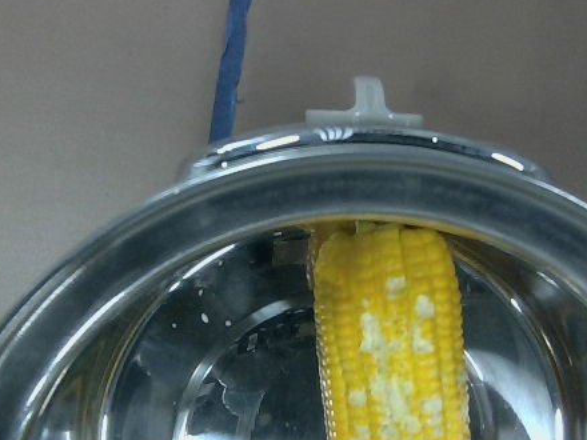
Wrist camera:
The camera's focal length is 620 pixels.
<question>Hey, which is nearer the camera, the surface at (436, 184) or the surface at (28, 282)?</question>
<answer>The surface at (436, 184).</answer>
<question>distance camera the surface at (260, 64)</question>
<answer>28.4 centimeters.</answer>
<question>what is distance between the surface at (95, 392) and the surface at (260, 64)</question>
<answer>15.7 centimeters.</answer>
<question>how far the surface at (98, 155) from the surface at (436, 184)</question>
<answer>17.9 centimeters.</answer>
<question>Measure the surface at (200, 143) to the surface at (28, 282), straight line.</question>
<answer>10.2 centimeters.</answer>
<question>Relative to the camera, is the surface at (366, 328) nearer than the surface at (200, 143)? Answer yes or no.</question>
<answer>Yes.</answer>
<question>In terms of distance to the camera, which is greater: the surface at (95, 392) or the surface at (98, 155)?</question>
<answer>The surface at (98, 155).</answer>
